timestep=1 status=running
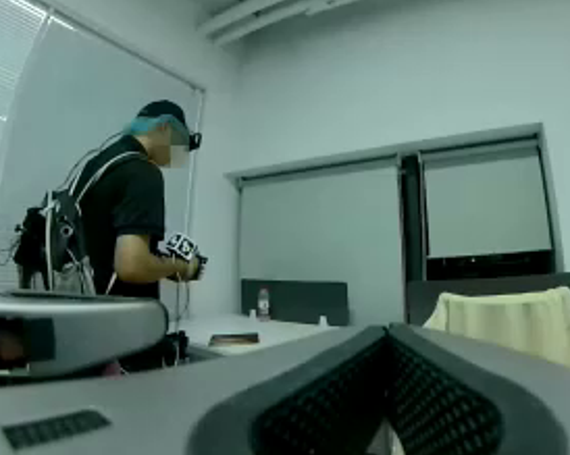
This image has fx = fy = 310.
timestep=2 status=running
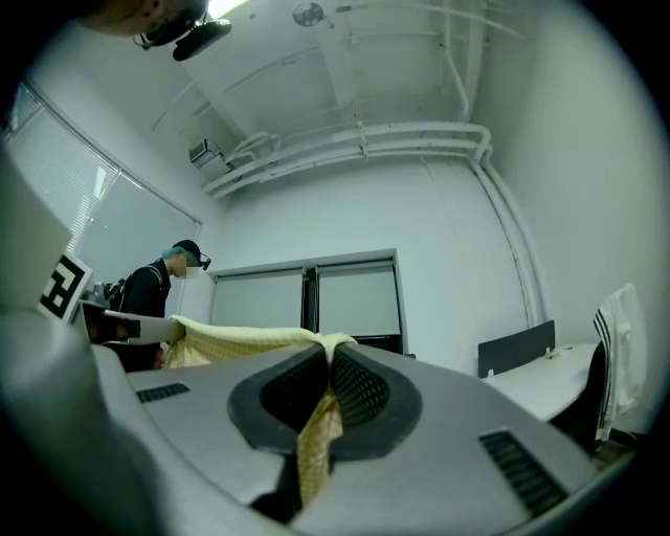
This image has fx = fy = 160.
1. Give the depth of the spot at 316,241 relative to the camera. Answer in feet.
roughly 4.6 feet
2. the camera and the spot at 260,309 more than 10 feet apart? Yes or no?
no
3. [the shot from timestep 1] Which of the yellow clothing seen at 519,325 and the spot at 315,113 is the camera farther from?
the spot at 315,113
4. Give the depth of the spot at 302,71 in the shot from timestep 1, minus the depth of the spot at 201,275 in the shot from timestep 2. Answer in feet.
1.6 feet
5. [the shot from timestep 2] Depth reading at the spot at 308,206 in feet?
roughly 5.2 feet
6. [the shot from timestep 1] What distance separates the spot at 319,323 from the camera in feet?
roughly 5.8 feet
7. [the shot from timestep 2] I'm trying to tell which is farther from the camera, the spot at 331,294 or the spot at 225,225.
the spot at 225,225
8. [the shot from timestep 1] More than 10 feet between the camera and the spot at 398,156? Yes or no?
no
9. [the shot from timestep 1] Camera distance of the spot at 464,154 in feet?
roughly 5.0 feet
